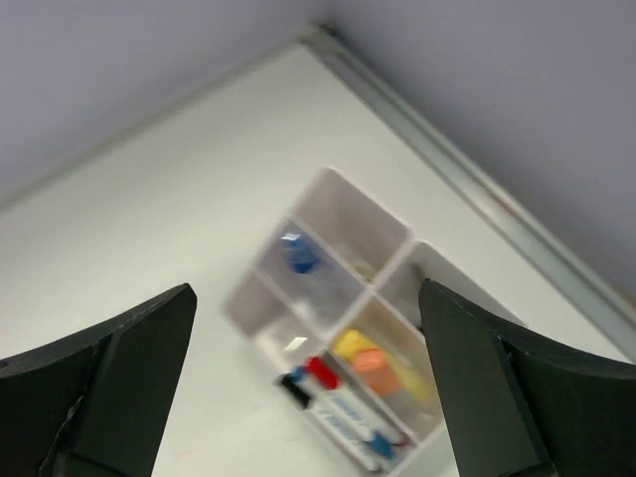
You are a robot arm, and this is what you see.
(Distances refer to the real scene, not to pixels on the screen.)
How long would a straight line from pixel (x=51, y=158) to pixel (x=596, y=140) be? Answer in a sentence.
Pixel (x=596, y=140) lies at a distance from pixel (x=51, y=158) of about 0.65 m.
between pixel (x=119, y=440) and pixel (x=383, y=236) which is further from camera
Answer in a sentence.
As for pixel (x=119, y=440) and pixel (x=383, y=236), the farther away is pixel (x=383, y=236).
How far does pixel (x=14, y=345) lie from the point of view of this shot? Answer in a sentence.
From where the picture was taken, pixel (x=14, y=345) is about 0.44 m away.
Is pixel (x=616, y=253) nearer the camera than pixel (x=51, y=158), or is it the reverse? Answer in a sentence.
In the comparison between pixel (x=616, y=253) and pixel (x=51, y=158), the closer to the camera is pixel (x=616, y=253).
